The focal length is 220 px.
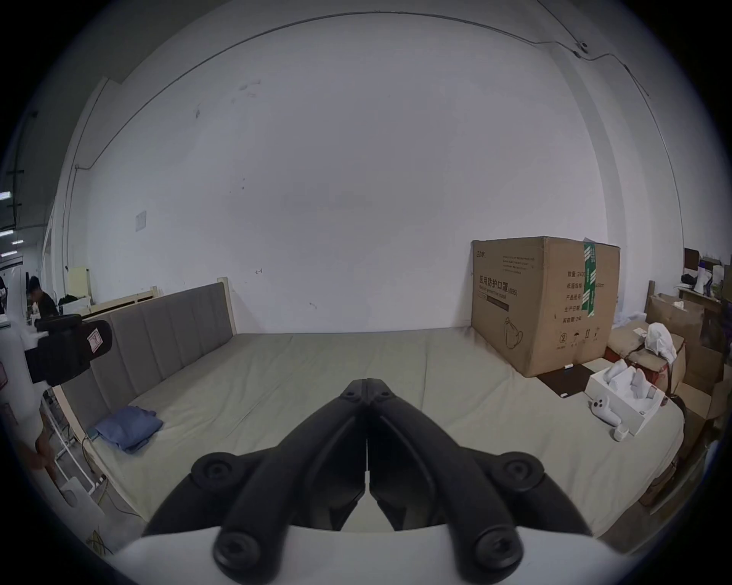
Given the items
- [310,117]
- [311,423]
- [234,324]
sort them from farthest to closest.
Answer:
[234,324]
[310,117]
[311,423]

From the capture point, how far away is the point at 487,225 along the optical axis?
1068mm

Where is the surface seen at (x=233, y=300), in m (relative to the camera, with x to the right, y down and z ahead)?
(-0.870, 0.051, 1.252)

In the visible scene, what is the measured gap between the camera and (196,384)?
640mm

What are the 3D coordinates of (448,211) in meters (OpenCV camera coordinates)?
(0.453, -0.446, 1.075)

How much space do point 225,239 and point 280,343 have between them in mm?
767

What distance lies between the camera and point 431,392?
0.61 metres

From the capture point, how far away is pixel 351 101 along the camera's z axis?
38.30 inches

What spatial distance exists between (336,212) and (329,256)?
0.808 ft

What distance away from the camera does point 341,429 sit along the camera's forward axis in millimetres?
68

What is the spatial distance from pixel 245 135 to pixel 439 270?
4.965 ft

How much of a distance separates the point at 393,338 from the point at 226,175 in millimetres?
1467

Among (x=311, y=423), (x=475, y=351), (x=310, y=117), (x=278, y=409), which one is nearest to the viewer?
(x=311, y=423)

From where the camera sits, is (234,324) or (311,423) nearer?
(311,423)

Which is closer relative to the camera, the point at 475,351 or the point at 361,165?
the point at 475,351

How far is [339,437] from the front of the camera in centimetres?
6.6

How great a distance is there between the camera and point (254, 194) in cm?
111.8

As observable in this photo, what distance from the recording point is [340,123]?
1.01 meters

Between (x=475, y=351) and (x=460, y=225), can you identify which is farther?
(x=460, y=225)

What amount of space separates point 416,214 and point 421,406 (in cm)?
92.3

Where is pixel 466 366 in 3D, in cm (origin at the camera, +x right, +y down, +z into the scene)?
(38.3, 28.3, 74.1)

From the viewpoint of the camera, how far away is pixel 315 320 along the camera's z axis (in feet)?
4.06

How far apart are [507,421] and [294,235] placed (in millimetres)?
1255
